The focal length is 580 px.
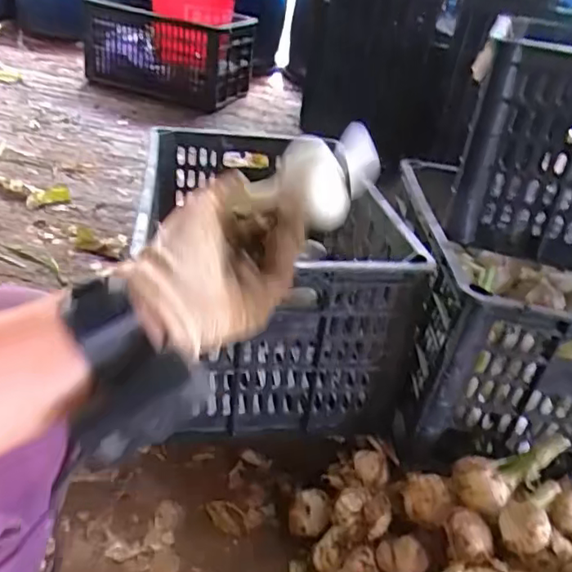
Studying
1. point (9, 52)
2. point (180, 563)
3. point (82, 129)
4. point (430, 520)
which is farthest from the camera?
point (9, 52)

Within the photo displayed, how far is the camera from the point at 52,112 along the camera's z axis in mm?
1306

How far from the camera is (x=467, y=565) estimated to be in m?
0.52

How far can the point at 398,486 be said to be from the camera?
59.7cm

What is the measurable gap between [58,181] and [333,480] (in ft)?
2.49

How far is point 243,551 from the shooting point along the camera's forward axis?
66.3cm

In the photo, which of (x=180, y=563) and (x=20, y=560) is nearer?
(x=20, y=560)

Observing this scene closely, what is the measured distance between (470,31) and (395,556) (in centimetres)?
108.1

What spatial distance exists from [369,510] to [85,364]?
39.6 centimetres

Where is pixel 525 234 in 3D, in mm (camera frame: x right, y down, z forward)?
(270, -59, 661)

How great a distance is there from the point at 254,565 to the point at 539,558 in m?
0.30

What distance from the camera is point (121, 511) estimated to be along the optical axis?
67.8 cm

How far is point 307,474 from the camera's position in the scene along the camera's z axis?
78.1 centimetres

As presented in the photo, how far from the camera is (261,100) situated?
1.65 metres

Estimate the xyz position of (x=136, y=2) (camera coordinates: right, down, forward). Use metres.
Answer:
(-0.328, -0.621, 1.279)

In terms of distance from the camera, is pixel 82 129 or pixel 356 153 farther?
pixel 82 129

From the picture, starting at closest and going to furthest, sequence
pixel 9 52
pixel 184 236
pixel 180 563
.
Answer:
pixel 184 236 → pixel 180 563 → pixel 9 52

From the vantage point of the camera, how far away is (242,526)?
2.256 feet

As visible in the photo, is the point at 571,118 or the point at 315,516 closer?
the point at 571,118

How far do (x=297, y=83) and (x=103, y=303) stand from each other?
4.974 feet

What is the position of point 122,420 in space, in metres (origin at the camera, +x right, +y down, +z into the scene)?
(-0.080, 0.065, 0.285)

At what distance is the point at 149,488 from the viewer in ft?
2.33

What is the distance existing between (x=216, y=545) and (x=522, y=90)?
58.9 centimetres
